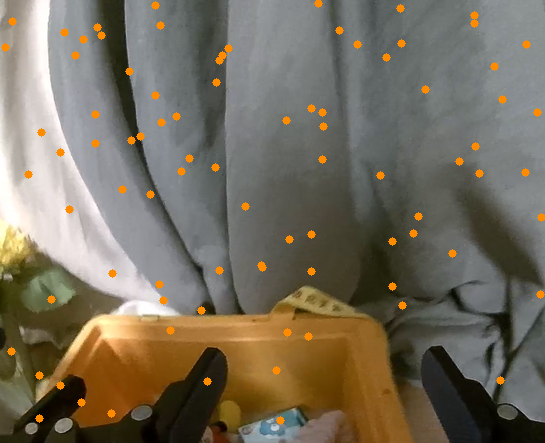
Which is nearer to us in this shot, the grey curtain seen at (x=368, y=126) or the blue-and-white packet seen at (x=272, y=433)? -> The blue-and-white packet.
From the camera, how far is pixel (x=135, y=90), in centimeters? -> 25.5 cm.
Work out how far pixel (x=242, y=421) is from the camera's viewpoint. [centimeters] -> 27.0 cm.
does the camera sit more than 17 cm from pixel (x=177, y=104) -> Yep.
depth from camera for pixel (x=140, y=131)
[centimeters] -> 27.2 cm.
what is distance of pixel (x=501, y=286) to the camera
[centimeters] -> 25.5 cm.
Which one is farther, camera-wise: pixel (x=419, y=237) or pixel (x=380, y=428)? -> Pixel (x=419, y=237).
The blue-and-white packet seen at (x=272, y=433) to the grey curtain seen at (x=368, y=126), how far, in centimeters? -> 31.8 cm.
